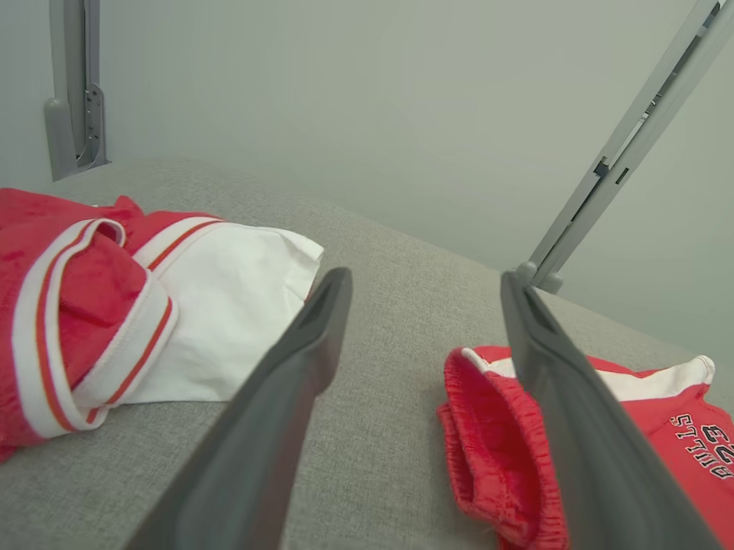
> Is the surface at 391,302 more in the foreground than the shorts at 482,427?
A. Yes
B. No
B
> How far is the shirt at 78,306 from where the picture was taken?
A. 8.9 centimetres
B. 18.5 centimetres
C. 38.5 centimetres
B
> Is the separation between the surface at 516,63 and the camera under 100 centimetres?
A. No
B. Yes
B
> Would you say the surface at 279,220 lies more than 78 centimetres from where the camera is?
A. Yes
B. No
B
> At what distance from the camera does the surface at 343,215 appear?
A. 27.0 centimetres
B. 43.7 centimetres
B
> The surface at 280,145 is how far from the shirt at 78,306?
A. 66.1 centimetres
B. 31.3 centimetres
A
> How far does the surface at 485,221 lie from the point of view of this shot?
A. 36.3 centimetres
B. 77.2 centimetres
B
